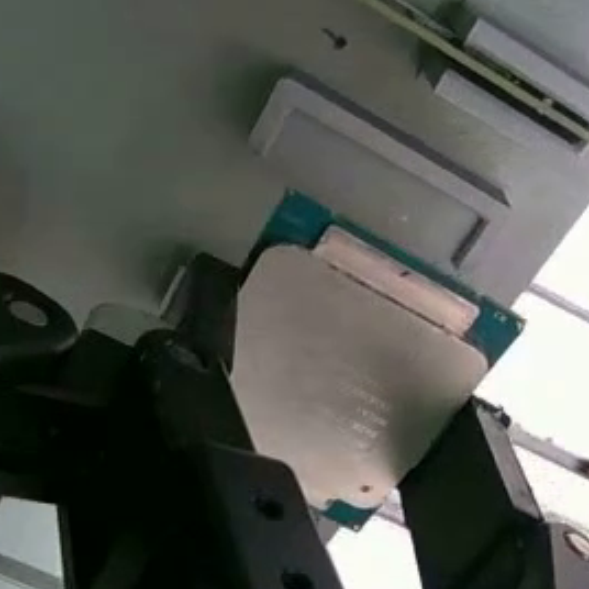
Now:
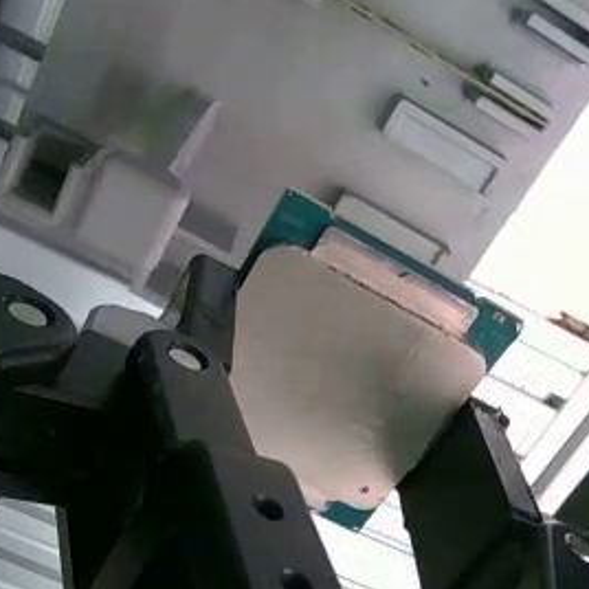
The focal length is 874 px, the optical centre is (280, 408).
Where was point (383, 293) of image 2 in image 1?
moved
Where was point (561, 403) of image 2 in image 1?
out of view
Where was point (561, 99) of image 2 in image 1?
out of view
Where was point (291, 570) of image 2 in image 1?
on the gripper
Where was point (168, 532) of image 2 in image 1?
on the gripper
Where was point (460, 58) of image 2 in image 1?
out of view
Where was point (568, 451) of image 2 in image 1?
out of view
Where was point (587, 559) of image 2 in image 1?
on the gripper
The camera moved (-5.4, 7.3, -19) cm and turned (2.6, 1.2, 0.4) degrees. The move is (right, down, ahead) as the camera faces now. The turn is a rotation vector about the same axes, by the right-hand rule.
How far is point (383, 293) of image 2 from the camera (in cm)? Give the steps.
In image 1: it moved, so can't triangulate
Estimated depth ≈ 14.2 cm
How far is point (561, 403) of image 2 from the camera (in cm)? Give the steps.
In image 1: out of view, so can't triangulate
Estimated depth ≈ 46.0 cm
